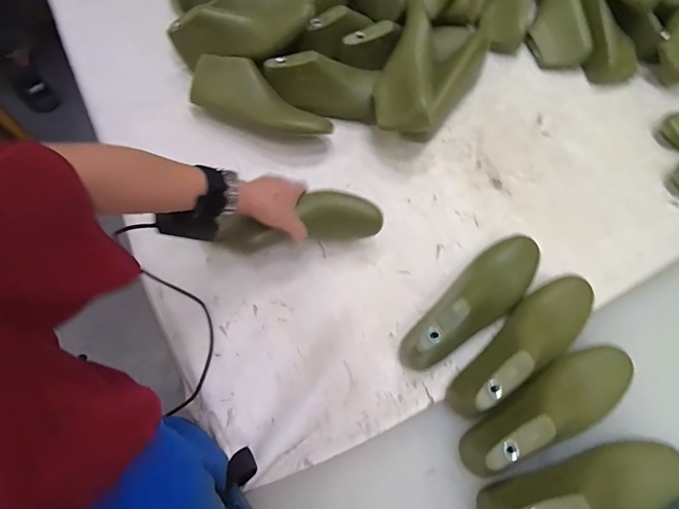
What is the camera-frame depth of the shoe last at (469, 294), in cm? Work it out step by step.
Edge pixels: (534, 242), (409, 368)
Real size parallel to the image plane ≈ 23.6 cm
Size in the image = √((534 − 409)² + (368 − 242)²) = 177 px
Focal length ≈ 410 px
Distance from the camera = focal length × real size / size in the image = 410 × 23.6 / 177 = 54.7 cm
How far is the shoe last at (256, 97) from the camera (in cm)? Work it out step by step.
Edge pixels: (192, 79), (333, 126)
Real size parallel to the image plane ≈ 24.4 cm
Size in the image = √((333 − 192)² + (126 − 79)²) = 149 px
Distance from the camera = focal length × real size / size in the image = 410 × 24.4 / 149 = 67.1 cm
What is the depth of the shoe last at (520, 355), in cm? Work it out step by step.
Edge pixels: (456, 412), (587, 282)
Real size parallel to the image plane ≈ 23.5 cm
Size in the image = √((587 − 456)² + (412 − 282)²) = 185 px
Distance from the camera = focal length × real size / size in the image = 410 × 23.5 / 185 = 52.1 cm
